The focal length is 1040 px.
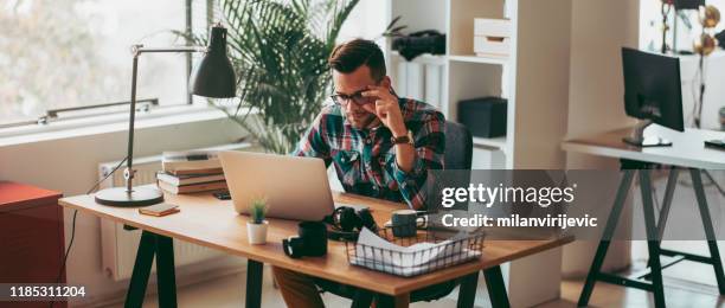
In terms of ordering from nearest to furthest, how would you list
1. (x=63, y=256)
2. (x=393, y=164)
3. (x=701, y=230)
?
(x=393, y=164) → (x=63, y=256) → (x=701, y=230)

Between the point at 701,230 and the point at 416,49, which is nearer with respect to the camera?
the point at 416,49

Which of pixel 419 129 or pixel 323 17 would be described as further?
pixel 323 17

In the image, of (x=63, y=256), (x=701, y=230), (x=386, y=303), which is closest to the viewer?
(x=386, y=303)

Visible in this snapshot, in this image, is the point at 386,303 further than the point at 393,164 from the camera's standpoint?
No

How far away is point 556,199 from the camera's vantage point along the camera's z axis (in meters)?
3.79

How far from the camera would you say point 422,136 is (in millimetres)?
3385

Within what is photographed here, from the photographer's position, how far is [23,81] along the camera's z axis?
173 inches

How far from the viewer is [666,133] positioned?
474 cm

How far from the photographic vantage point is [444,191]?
340 centimetres

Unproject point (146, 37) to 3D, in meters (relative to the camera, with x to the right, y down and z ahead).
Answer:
(-1.00, -0.54, 4.79)

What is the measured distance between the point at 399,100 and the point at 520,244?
81 cm

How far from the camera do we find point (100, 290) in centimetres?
457

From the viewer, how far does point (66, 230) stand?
4430mm

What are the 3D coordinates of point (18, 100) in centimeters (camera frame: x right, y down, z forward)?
(-146, -23, 439)

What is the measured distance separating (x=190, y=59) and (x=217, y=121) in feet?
1.09

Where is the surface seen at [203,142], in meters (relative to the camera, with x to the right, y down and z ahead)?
(-0.75, -0.05, 4.91)

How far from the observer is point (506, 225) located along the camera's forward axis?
304cm

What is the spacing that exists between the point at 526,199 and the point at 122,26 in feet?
6.77

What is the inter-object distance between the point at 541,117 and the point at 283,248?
1.98m

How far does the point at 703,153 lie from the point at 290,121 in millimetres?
1745

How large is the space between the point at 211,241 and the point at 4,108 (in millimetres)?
1836

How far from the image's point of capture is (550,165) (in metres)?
4.57
